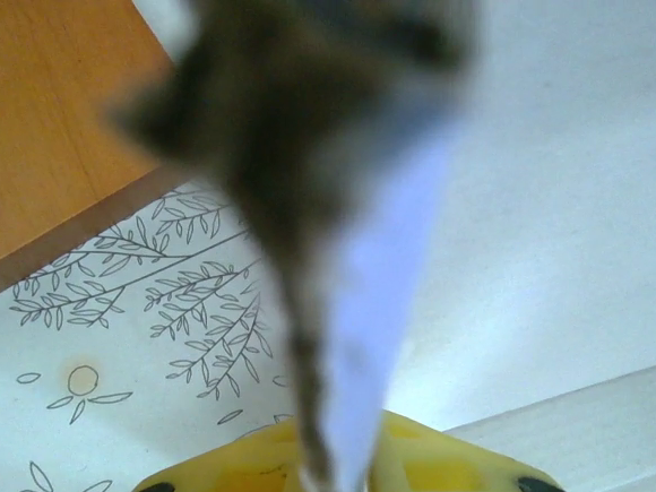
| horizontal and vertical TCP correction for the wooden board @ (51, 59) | Left 7.7 cm and up 7.2 cm |
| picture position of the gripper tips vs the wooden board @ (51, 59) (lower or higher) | Lower |
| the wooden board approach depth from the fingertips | 5.8 cm |
